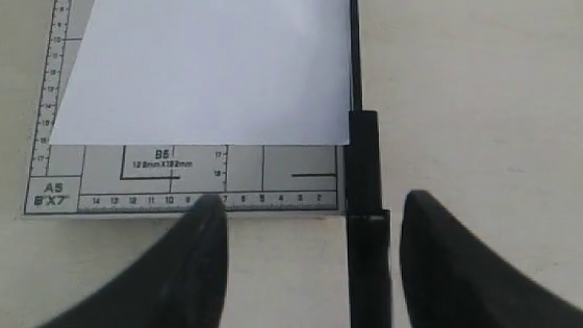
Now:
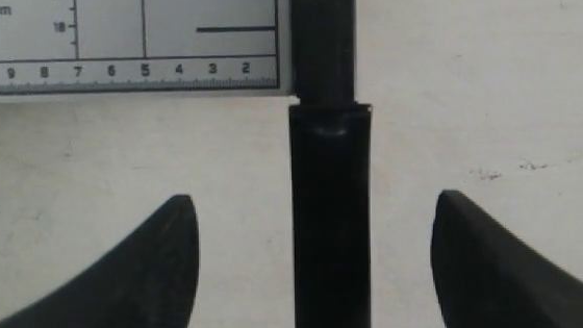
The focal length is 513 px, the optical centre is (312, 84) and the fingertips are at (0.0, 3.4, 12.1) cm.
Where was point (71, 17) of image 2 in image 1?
[224, 168]
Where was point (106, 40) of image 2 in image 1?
[242, 181]
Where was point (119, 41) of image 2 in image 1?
[248, 181]
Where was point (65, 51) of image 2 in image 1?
[219, 187]
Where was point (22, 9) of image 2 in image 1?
[198, 163]
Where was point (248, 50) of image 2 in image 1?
[320, 187]
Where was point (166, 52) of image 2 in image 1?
[274, 188]
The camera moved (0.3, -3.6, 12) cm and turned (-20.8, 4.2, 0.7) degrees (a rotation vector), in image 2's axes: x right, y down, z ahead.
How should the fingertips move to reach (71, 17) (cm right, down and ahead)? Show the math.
Same point in image 1: (224, 168)
Lens distortion: small
Without the rotation = (224, 168) rotated by (20.8, -4.2, -0.7) degrees = (183, -19)
Parallax in x = 183 - 71 = 112 px
Pixels from centre = 183 - 312 = -129 px
Depth = (focal length * move right - pixels from centre * move ahead) / parallax = (513 * 0.3 - (-129) * 12) / 112 = (153.9 - (-1548)) / 112 = 1701.9 / 112 = 15.2 cm
Right of the camera = (x - centre x) * depth / focal length = (71 - 312) * 15.2 / 513 = -7.1 cm
Down from the camera = (y - centre y) * depth / focal length = (17 - 84) * 15.2 / 513 = -2.0 cm
Offset = (right, down, depth) - fingertips = (-7.1, -2.0, 15.2) - (0.0, 3.4, 12.1) = (-7.1, -5.4, 3.1) cm
Would closing now pinch that exact spot? no
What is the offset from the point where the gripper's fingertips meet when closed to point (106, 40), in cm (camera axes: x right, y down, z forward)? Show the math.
Same point in image 1: (242, 181)
Lens distortion: small
Without the rotation = (242, 181) rotated by (20.8, -4.2, -0.7) degrees = (203, -6)
Parallax in x = 203 - 106 = 97 px
Pixels from centre = 203 - 312 = -109 px
Depth = (focal length * move right - pixels from centre * move ahead) / parallax = (513 * 0.3 - (-109) * 12) / 97 = (153.9 - (-1308)) / 97 = 1461.9 / 97 = 15.1 cm
Right of the camera = (x - centre x) * depth / focal length = (106 - 312) * 15.1 / 513 = -6.1 cm
Down from the camera = (y - centre y) * depth / focal length = (40 - 84) * 15.1 / 513 = -1.3 cm
Offset = (right, down, depth) - fingertips = (-6.1, -1.3, 15.1) - (0.0, 3.4, 12.1) = (-6.1, -4.7, 3.0) cm
Would closing now pinch that exact spot? no
